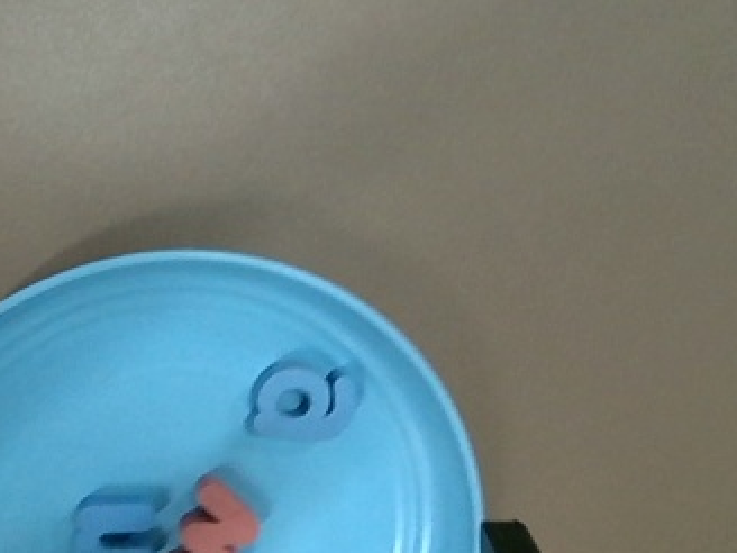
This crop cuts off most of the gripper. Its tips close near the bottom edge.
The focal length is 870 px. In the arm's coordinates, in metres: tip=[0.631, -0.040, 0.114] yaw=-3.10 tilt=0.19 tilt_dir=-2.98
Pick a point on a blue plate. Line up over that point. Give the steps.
Blue plate: pixel (106, 378)
Spot straight below the gripper: (175, 372)
Error right in the image ≈ -0.021 m
Error up in the image ≈ 0.000 m
Image right, in the arm's axes = (cos(yaw), sin(yaw)) = (cos(-3.10), sin(-3.10)) = (-0.999, -0.042)
Image up, in the arm's axes = (-sin(yaw), cos(yaw)) = (0.042, -0.999)
Move = error right × image right + error up × image up = -0.021 × (-0.999, -0.042) + 0.000 × (0.042, -0.999) = (0.021, 0.001) m
Target = tip + move = (0.631, -0.040) + (0.021, 0.001) = (0.652, -0.039) m
Distance to move = √(0.021² + 0.001²) = 0.021 m
Lined up already (within 0.02 m)? 0.021 ≥ 0.02, so no
